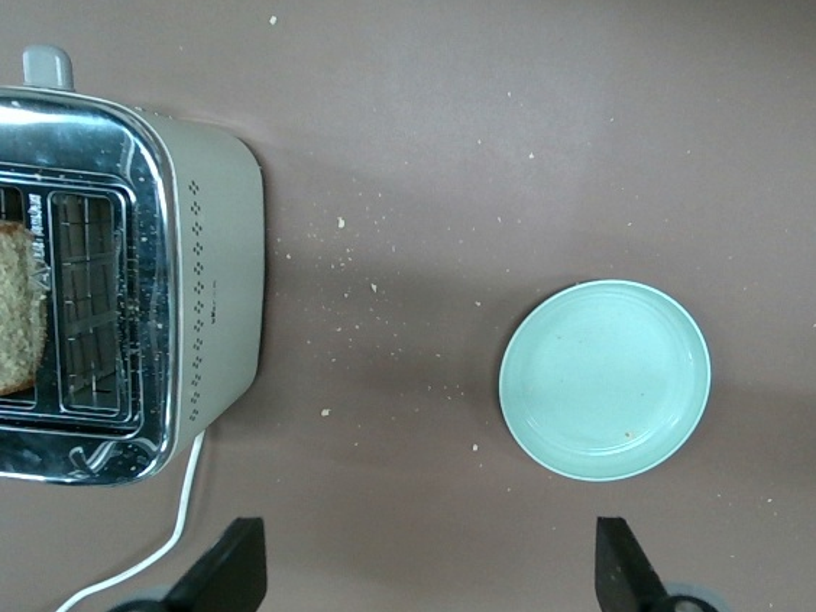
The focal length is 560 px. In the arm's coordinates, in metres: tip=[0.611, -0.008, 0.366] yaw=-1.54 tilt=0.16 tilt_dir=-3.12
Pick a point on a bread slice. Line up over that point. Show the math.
Bread slice: pixel (20, 295)
Where the gripper would land: (456, 287)
Offset right in the picture ≈ -0.262 m
Offset up in the picture ≈ 0.036 m
Picture right, in the arm's axes = (cos(yaw), sin(yaw)) = (cos(-1.54), sin(-1.54)) = (0.031, -1.000)
Picture up, in the arm's axes = (-sin(yaw), cos(yaw)) = (1.000, 0.031)
Move = offset right · picture right + offset up · picture up = -0.262 · (0.031, -1.000) + 0.036 · (1.000, 0.031) = (0.028, 0.263) m
New position = tip + move = (0.611, -0.008) + (0.028, 0.263) = (0.639, 0.255) m
Length of the move = √(0.028² + 0.263²) = 0.264 m
Lined up before moving (within 0.02 m)? 0.264 ≥ 0.02, so no
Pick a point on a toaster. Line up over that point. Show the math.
Toaster: pixel (139, 203)
Where the gripper would land: (456, 287)
Offset right in the picture ≈ -0.180 m
Offset up in the picture ≈ 0.090 m
Picture right, in the arm's axes = (cos(yaw), sin(yaw)) = (cos(-1.54), sin(-1.54)) = (0.031, -1.000)
Picture up, in the arm's axes = (-sin(yaw), cos(yaw)) = (1.000, 0.031)
Move = offset right · picture right + offset up · picture up = -0.180 · (0.031, -1.000) + 0.090 · (1.000, 0.031) = (0.084, 0.183) m
New position = tip + move = (0.611, -0.008) + (0.084, 0.183) = (0.695, 0.175) m
Length of the move = √(0.084² + 0.183²) = 0.201 m
Lined up before moving (within 0.02 m)? 0.201 ≥ 0.02, so no
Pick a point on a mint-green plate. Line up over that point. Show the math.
Mint-green plate: pixel (605, 368)
Where the gripper would land: (456, 287)
Offset right in the picture ≈ 0.141 m
Offset up in the picture ≈ -0.079 m
Picture right, in the arm's axes = (cos(yaw), sin(yaw)) = (cos(-1.54), sin(-1.54)) = (0.031, -1.000)
Picture up, in the arm's axes = (-sin(yaw), cos(yaw)) = (1.000, 0.031)
Move = offset right · picture right + offset up · picture up = 0.141 · (0.031, -1.000) + (-0.079) · (1.000, 0.031) = (-0.075, -0.143) m
New position = tip + move = (0.611, -0.008) + (-0.075, -0.143) = (0.536, -0.151) m
Length of the move = √((-0.075)² + (-0.143)²) = 0.161 m
Lined up before moving (within 0.02 m)? 0.161 ≥ 0.02, so no
